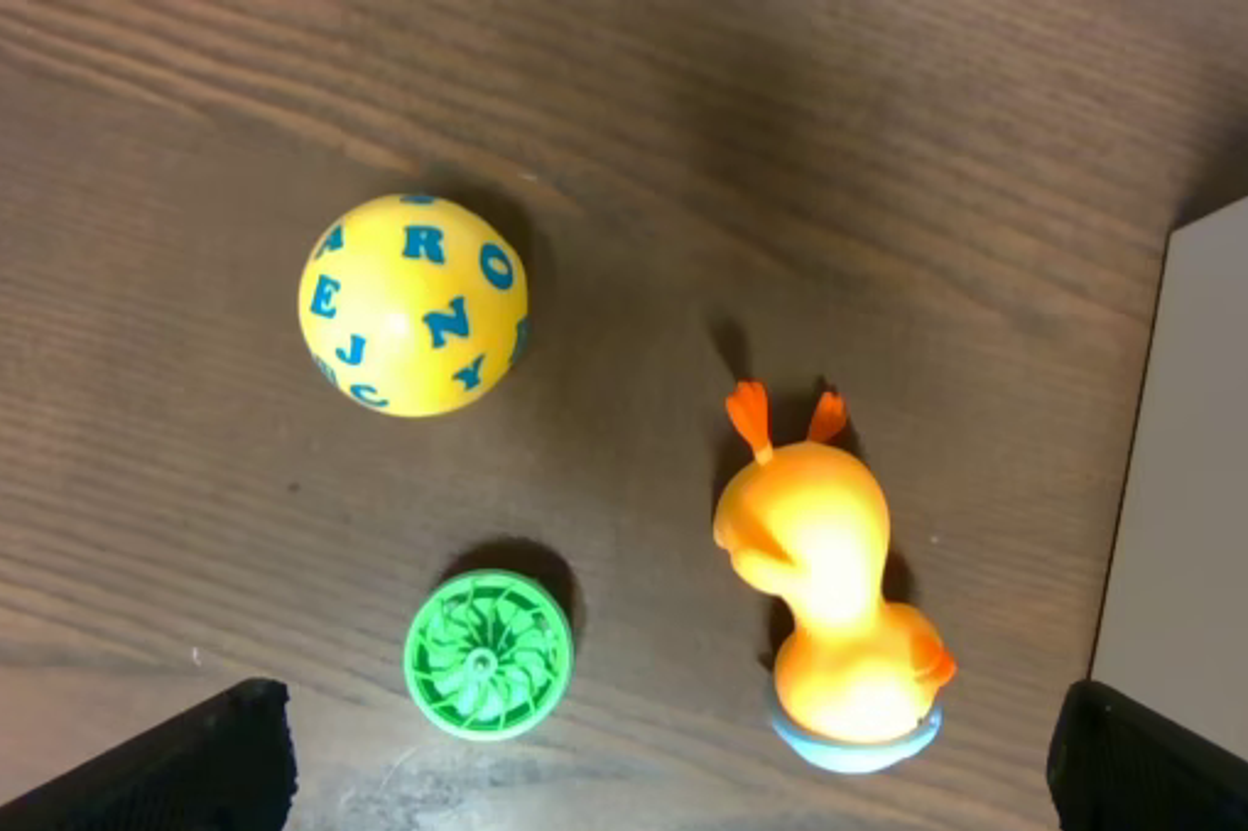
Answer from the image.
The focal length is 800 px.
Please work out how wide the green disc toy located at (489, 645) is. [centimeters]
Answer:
Probably around 5.1 centimeters.
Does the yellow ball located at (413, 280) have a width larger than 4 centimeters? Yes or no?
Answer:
Yes.
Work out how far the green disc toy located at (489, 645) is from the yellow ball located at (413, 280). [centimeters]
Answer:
~11.1 centimeters
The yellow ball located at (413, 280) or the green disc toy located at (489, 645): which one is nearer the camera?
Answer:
The yellow ball is closer to the camera.
